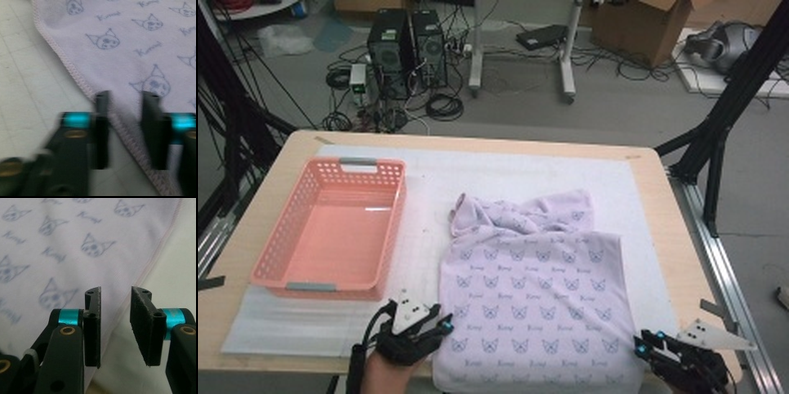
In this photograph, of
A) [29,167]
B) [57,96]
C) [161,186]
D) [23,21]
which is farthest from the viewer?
[23,21]

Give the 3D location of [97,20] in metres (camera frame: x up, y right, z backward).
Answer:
(0.072, 0.000, -0.165)

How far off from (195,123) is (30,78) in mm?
111

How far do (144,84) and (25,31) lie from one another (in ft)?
0.389

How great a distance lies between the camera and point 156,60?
137mm

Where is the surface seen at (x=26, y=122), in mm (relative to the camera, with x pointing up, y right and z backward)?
(-15, -43, -111)

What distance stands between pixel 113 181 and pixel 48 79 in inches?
3.24

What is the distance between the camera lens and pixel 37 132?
10.8cm

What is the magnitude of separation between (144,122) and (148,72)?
50 millimetres

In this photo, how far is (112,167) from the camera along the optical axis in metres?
0.097

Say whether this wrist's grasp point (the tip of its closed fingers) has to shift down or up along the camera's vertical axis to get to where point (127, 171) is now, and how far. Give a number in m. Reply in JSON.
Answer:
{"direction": "down", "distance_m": 0.033}

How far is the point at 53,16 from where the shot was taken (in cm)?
16.1

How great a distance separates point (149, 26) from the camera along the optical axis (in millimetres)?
166

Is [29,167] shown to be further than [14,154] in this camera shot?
No

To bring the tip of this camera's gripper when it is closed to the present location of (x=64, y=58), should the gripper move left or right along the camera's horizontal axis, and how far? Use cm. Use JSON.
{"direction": "left", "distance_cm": 4.0}

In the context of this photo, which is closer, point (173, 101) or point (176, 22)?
point (173, 101)

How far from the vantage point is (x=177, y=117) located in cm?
7.3

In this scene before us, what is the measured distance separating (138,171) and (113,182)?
0.047ft

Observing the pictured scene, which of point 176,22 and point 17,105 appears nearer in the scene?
point 17,105

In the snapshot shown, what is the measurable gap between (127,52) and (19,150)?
3.96 inches

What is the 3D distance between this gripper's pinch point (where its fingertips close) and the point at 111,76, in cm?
2.5

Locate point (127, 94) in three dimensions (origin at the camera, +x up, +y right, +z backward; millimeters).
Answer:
(2, 19, -109)

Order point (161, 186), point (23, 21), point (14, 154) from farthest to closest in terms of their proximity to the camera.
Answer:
point (23, 21) > point (14, 154) > point (161, 186)

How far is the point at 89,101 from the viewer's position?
112mm

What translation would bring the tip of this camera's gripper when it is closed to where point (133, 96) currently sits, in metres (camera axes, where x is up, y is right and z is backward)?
(0.008, 0.005, 0.005)

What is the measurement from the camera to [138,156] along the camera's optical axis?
90mm

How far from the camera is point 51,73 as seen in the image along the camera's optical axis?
0.135 meters
